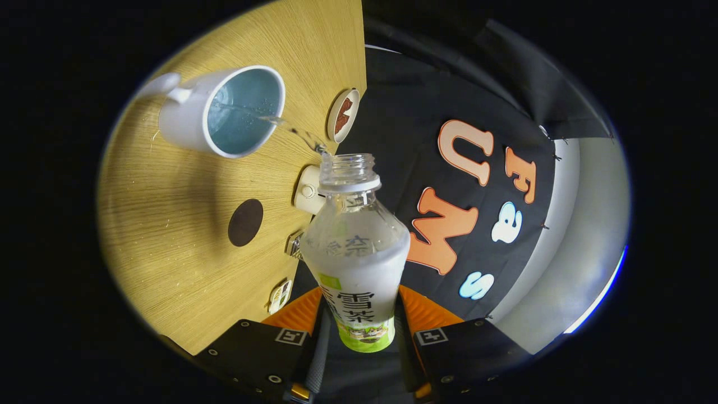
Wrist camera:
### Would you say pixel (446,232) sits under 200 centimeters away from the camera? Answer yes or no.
Yes.

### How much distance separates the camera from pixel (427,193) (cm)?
Somewhere near 71.9 centimeters.

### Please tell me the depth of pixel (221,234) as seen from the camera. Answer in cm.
Depth: 26.6 centimeters.

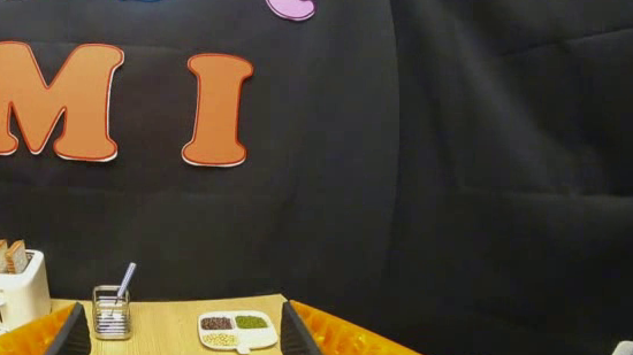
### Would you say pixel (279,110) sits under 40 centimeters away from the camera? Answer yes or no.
No.

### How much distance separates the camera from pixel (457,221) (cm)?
Somewhere near 90.8 centimeters.

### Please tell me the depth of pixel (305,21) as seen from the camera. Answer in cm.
Depth: 93.5 centimeters.

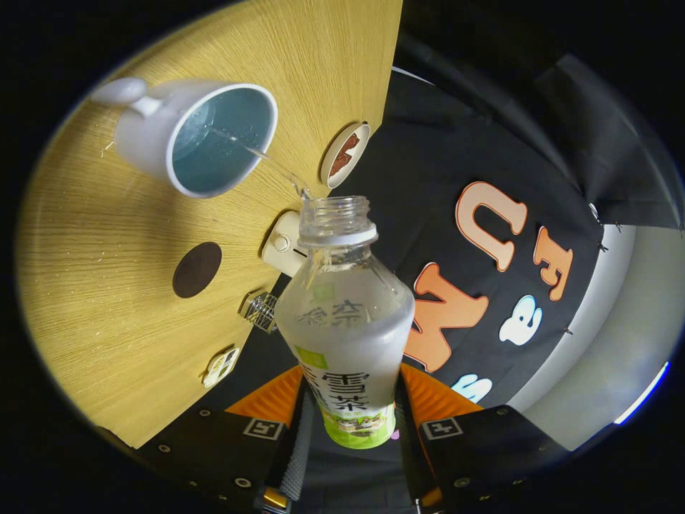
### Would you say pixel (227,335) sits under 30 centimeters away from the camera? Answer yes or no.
No.

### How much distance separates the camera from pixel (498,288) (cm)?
Somewhere near 72.9 centimeters.

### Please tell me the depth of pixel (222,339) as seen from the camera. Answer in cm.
Depth: 58.9 centimeters.

